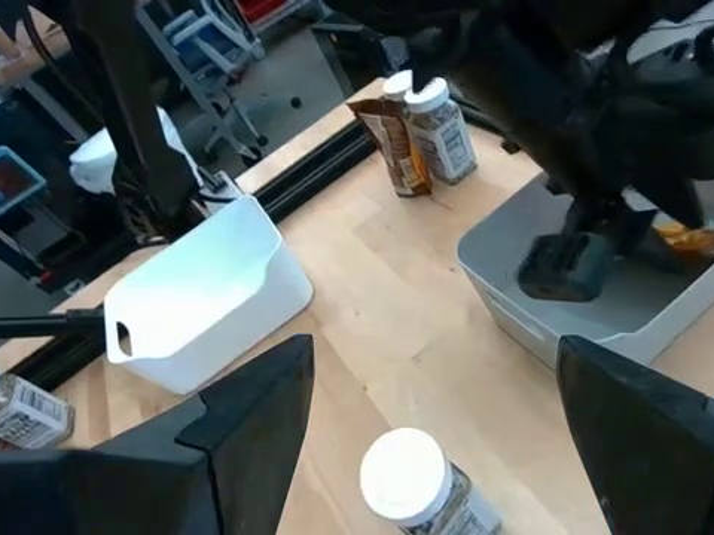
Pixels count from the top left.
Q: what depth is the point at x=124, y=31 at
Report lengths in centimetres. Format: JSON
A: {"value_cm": 38.7}
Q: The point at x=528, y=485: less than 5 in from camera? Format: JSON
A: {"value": false}
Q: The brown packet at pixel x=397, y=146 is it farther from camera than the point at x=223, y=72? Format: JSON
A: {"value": false}
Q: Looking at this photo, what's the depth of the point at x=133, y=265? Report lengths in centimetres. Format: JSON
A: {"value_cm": 74.1}
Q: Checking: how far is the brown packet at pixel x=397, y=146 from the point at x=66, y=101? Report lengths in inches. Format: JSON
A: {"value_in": 92.7}
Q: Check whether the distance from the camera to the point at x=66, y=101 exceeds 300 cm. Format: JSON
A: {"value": false}
